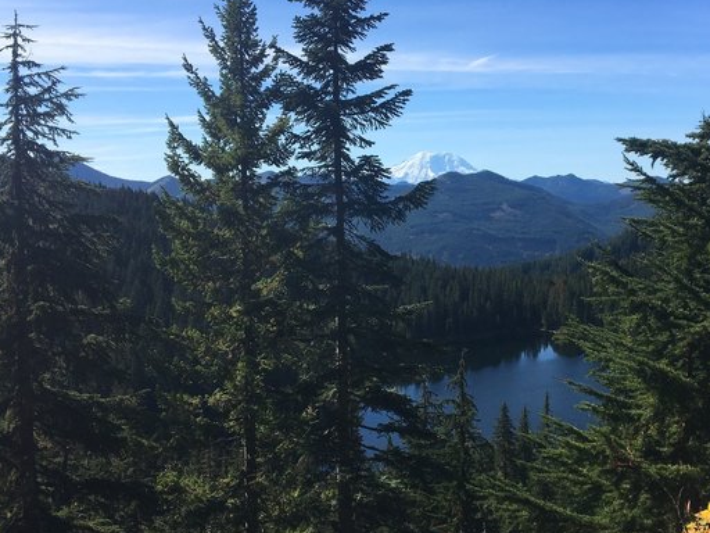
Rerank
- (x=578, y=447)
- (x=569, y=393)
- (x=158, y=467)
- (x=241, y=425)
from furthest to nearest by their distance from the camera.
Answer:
(x=569, y=393) → (x=158, y=467) → (x=241, y=425) → (x=578, y=447)

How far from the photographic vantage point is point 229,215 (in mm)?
13166

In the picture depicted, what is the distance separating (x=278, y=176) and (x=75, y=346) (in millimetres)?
5123

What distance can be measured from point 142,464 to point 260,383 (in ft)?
14.0

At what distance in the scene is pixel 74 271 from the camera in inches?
457

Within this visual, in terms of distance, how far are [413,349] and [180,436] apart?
516 cm

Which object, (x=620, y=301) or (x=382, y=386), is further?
(x=382, y=386)

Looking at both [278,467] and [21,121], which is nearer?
[21,121]

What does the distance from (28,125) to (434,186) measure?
845cm

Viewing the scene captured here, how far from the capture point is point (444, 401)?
16.7 metres

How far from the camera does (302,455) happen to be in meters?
13.5

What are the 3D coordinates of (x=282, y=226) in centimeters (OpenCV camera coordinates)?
(-148, -81, 1350)

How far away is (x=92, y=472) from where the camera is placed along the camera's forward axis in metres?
13.6

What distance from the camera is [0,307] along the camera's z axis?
11.1 m

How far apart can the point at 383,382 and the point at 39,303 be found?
22.0 ft

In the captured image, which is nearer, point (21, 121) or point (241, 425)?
point (21, 121)

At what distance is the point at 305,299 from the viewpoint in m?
13.6

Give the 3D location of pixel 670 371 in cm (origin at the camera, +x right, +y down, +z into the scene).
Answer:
(399, 132, 752)

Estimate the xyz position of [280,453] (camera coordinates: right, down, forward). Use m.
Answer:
(-1.50, 3.87, 13.21)

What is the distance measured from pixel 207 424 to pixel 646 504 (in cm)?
860

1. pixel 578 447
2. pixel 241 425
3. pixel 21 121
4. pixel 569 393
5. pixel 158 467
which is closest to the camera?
pixel 578 447

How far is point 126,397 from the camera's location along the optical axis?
11.8 m

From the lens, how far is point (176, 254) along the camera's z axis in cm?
1352
